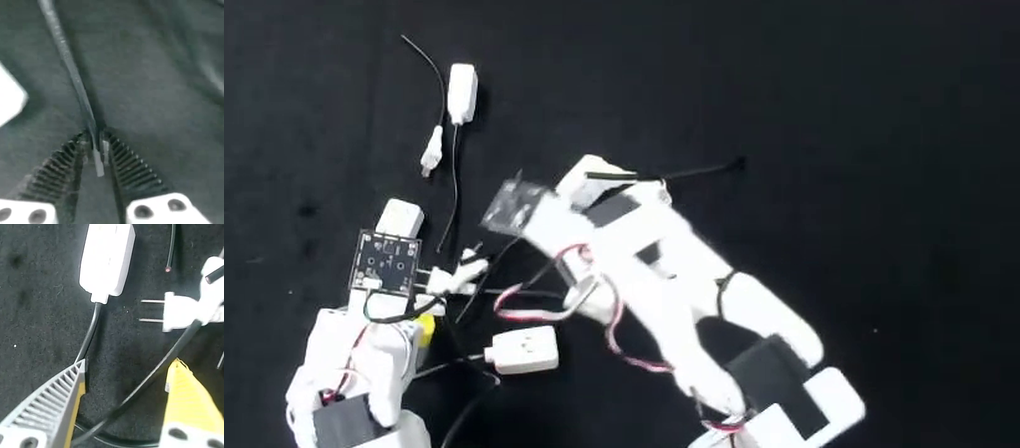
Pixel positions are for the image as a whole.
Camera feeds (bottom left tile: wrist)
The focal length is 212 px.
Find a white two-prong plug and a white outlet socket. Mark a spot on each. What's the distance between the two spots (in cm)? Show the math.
White two-prong plug: at (183, 312), depth ≈ 12.9 cm
White outlet socket: at (107, 256), depth ≈ 14.0 cm
Difference in the image plane ≈ 5.9 cm
Depth difference = 14.0 − 12.9 = 1.1 cm
Total distance = √(difference in the image plane² + depth difference²) = √(5.9² + 1.1²) = 6.0 cm
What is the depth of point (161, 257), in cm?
14.8
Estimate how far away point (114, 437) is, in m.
0.14
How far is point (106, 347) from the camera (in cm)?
15.1
